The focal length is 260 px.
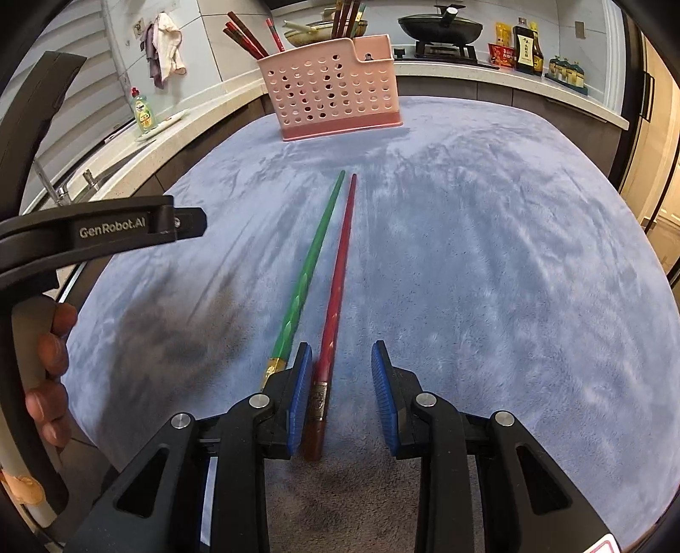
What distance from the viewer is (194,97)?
26.21 inches

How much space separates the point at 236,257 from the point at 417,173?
0.181 meters

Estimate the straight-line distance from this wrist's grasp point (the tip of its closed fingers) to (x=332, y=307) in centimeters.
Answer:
3.4

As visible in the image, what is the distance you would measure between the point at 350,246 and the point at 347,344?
7.4cm

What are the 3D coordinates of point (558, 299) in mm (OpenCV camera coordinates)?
(137, 9, 124)

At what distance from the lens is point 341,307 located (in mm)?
154

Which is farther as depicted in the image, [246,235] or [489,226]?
[246,235]

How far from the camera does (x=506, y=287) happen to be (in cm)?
13.9

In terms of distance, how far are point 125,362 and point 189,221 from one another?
141 millimetres

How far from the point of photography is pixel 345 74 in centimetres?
26.4

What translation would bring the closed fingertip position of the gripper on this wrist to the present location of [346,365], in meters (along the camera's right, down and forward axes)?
(0.001, 0.005, 0.003)

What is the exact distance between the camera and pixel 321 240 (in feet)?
0.627

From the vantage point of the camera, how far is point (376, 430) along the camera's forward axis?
0.357ft

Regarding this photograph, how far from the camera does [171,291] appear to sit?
196 millimetres

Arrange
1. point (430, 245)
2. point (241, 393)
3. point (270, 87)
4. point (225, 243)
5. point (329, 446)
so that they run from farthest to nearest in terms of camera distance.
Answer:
point (270, 87), point (225, 243), point (430, 245), point (241, 393), point (329, 446)

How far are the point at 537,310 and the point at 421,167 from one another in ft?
0.579

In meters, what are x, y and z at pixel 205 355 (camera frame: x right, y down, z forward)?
(-0.088, 0.045, 0.150)

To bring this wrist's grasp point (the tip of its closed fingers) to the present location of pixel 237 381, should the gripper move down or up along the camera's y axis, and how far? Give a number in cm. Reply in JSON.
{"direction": "down", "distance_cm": 1.9}

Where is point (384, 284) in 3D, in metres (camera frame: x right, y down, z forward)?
(0.026, -0.001, 0.159)

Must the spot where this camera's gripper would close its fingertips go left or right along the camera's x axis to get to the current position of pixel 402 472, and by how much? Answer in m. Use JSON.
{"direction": "right", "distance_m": 0.026}

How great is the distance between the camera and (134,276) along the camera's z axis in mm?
227

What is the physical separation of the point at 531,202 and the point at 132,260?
0.434m

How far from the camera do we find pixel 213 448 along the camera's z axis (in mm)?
63

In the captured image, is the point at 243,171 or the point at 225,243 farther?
the point at 243,171

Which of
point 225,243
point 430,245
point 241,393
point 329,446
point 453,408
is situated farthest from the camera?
point 225,243

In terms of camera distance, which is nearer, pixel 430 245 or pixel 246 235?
pixel 430 245
